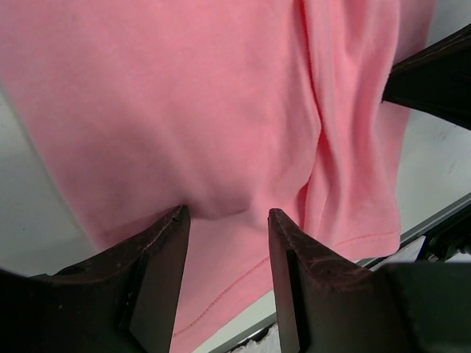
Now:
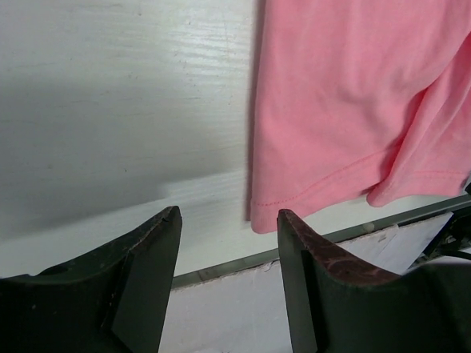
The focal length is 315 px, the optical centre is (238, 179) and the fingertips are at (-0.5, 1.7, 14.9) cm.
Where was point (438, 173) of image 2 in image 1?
[365, 237]
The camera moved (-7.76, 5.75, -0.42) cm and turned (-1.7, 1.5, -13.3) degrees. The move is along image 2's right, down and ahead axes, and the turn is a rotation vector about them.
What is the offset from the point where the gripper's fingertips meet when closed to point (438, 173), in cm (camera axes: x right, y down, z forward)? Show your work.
Same point in image 1: (365, 237)
Lens distortion: small
Without the rotation = (365, 237) rotated by (1.7, -1.5, 13.3) degrees = (339, 253)
Shift in x = 339 - 438 = -99 px
Pixels from centre = 339 - 238 = 101 px
Depth = (focal length × move right - pixels from centre × move ahead) / shift = (315 × (-7.76) - 101 × (-0.42)) / (-99) = (-2444.4 - (-42.42)) / (-99) = -2401.98 / (-99) = 24.3 cm
Right of the camera ≈ 15.7 cm
Down from the camera ≈ -0.5 cm
Offset = (right, down, depth) - fingertips = (15.7, -0.5, 24.3) - (-0.5, 1.7, 14.9) = (16.2, -2.2, 9.4) cm
Between the fingers? no
